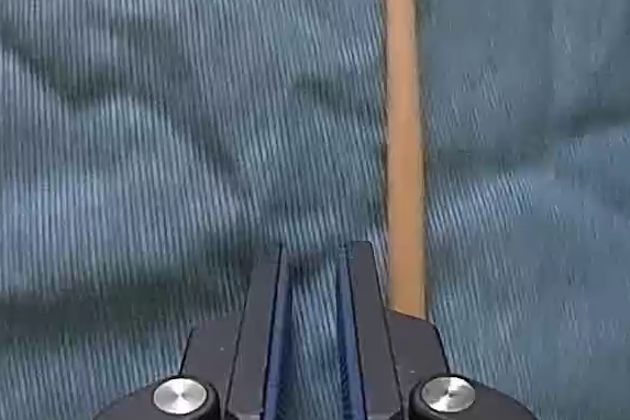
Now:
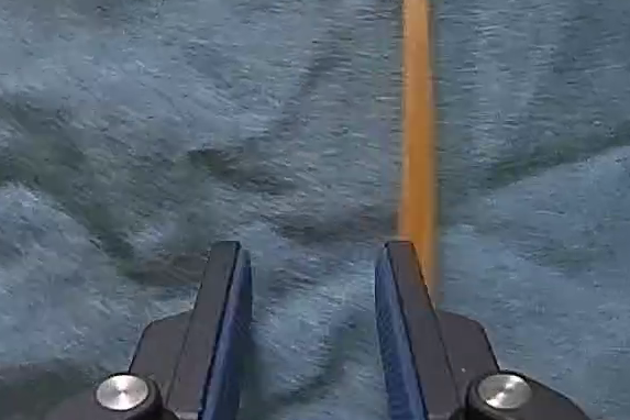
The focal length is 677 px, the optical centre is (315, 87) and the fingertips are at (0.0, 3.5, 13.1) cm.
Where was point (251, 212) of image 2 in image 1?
[349, 140]
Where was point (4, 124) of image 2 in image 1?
[114, 40]
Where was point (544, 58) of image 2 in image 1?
[614, 23]
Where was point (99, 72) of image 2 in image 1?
out of view
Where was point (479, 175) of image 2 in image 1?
[558, 124]
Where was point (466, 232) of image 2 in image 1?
[547, 177]
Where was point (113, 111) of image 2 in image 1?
[222, 35]
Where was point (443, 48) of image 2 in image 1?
[522, 8]
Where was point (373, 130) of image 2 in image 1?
[461, 73]
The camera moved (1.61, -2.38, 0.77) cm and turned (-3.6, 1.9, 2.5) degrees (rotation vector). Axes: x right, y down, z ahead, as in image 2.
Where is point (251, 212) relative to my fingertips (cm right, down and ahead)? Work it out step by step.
Match in image 1: (349, 140)
Lens distortion: small
With the camera's turn undone = (349, 140) rotated by (3.6, -1.9, -2.5) degrees = (328, 96)
Parallax in y = 96 - 212 = -116 px
Pixels from centre = 96 - 87 = 9 px
Depth = (focal length × move down - pixels from centre × move ahead) / parallax = (677 × (-2.38) - 9 × 0.77) / (-116) = (-1611.26 - 6.93) / (-116) = -1618.19 / (-116) = 13.9 cm
Right of the camera = (x - centre x) × depth / focal length = (251 - 315) × 13.9 / 677 = -1.3 cm
Down from the camera = (y - centre y) × depth / focal length = (212 - 87) × 13.9 / 677 = 2.6 cm
Offset = (right, down, depth) - fingertips = (-1.3, 2.6, 13.9) - (0.0, 3.5, 13.1) = (-1.3, -0.9, 0.8) cm
Between the fingers? maybe
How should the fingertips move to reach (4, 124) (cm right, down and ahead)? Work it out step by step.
Match in image 1: (114, 40)
Lens distortion: large, but it mostly cancels out here
With the camera's turn undone = (114, 40) rotated by (3.6, -1.9, -2.5) degrees = (85, 6)
Parallax in y = 6 - 124 = -118 px
Pixels from centre = 6 - 87 = -81 px
Depth = (focal length × move down - pixels from centre × move ahead) / parallax = (677 × (-2.38) - (-81) × 0.77) / (-118) = (-1611.26 - (-62.37)) / (-118) = -1548.89 / (-118) = 13.1 cm
Right of the camera ≈ -6.5 cm
Down from the camera ≈ 0.8 cm
Offset = (right, down, depth) - fingertips = (-6.5, 0.8, 13.1) - (0.0, 3.5, 13.1) = (-6.5, -2.7, 0.0) cm
Between the fingers? no
